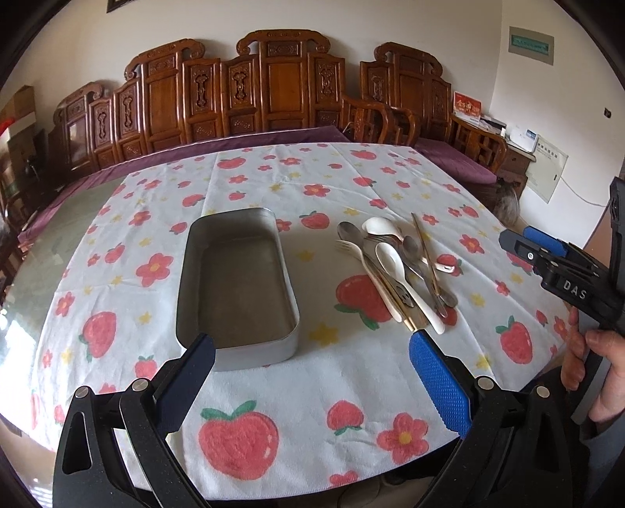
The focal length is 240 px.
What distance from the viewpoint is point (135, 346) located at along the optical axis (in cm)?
22.8

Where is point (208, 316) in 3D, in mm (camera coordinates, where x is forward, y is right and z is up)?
(268, -125, -61)

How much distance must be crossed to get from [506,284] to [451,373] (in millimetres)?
384

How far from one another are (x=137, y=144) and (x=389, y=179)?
1400 mm

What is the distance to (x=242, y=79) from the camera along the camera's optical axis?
98.1cm

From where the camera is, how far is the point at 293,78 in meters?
1.03

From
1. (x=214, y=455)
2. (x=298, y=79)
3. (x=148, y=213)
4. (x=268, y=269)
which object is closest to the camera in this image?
(x=214, y=455)

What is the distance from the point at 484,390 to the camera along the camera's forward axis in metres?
0.06

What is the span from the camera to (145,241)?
1.180 ft

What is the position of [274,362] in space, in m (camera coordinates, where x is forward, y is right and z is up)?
(0.233, -0.039, -0.100)

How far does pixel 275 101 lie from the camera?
1.09 meters

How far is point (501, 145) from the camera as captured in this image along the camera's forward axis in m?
0.91

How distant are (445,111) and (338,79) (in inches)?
31.59

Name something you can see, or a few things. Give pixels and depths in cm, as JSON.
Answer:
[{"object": "empty metal tin", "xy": [238, 289], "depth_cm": 29.8}]

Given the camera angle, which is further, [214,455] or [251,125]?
[251,125]

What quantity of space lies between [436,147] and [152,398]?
1.52 meters

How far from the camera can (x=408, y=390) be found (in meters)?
0.22

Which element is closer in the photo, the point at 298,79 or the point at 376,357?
the point at 376,357
